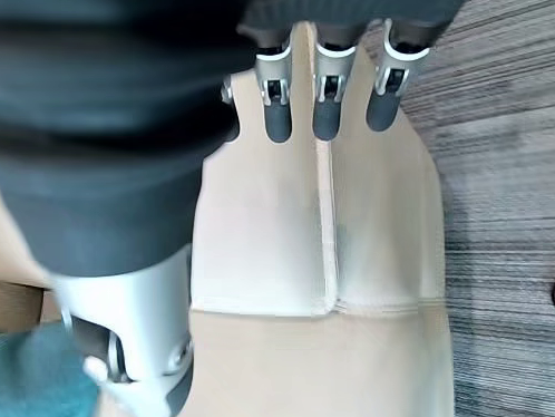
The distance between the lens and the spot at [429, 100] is 65.3 centimetres.
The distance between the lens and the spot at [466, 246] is 60.2 centimetres.
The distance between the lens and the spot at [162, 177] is 5.5 centimetres.
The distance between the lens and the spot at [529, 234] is 56.6 centimetres.
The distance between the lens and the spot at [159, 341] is 7.8 centimetres.
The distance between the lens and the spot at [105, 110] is 4.6 centimetres.
